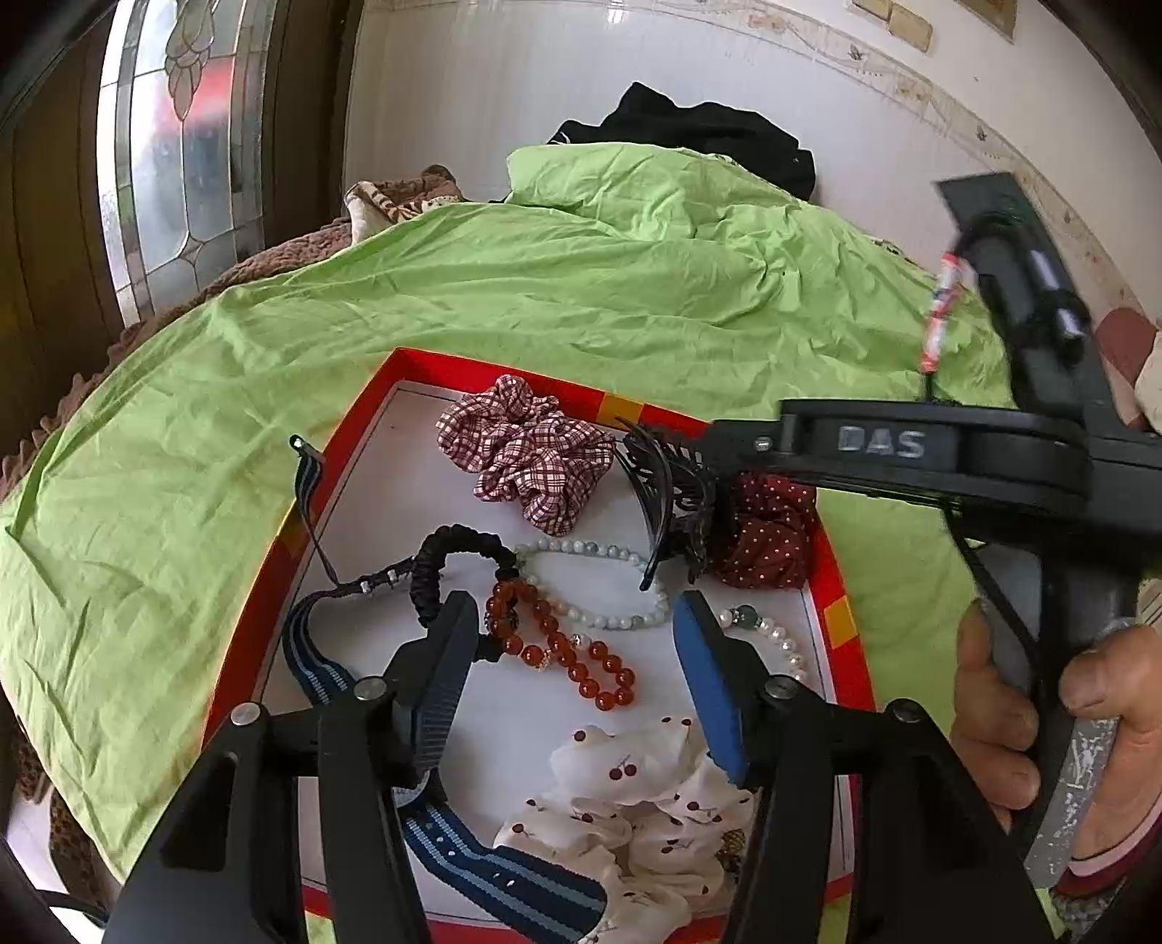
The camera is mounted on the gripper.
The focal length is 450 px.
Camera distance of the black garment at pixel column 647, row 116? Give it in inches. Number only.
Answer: 19.9
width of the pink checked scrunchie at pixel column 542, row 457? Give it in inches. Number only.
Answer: 3.1
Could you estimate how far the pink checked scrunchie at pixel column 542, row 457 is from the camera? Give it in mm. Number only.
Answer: 196
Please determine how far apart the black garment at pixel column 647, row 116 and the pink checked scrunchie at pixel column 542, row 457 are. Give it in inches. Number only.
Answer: 25.4
